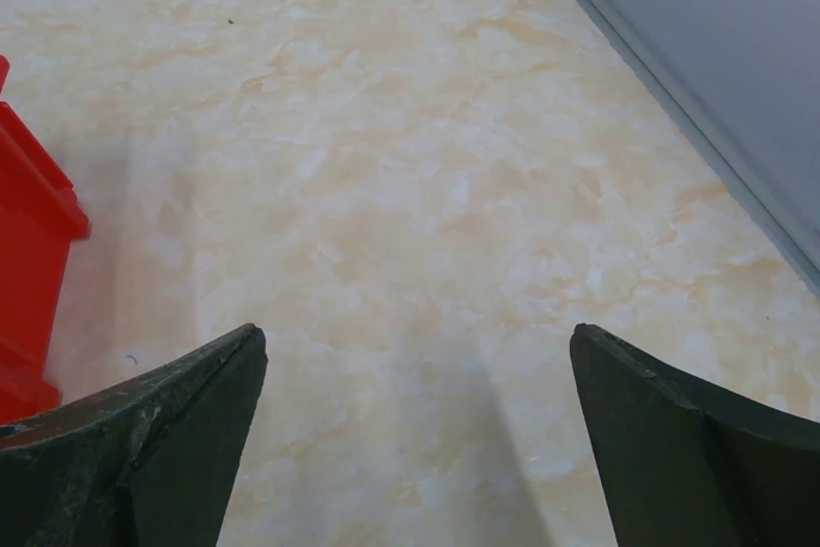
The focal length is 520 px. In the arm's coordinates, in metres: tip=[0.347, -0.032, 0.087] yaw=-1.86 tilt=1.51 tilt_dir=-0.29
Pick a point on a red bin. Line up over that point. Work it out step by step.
Red bin: at (6, 218)
Where the gripper would land: (422, 423)
Error right in the image ≈ -0.164 m
Error up in the image ≈ 0.064 m
Image right, in the arm's axes = (cos(yaw), sin(yaw)) = (cos(-1.86), sin(-1.86)) = (-0.285, -0.958)
Image up, in the arm's axes = (-sin(yaw), cos(yaw)) = (0.958, -0.285)
Move = error right × image right + error up × image up = -0.164 × (-0.285, -0.958) + 0.064 × (0.958, -0.285) = (0.108, 0.139) m
Goal = tip + move = (0.347, -0.032) + (0.108, 0.139) = (0.455, 0.107) m
Distance to move = √(0.108² + 0.139²) = 0.176 m
Lined up before moving (within 0.02 m)? 0.176 ≥ 0.02, so no
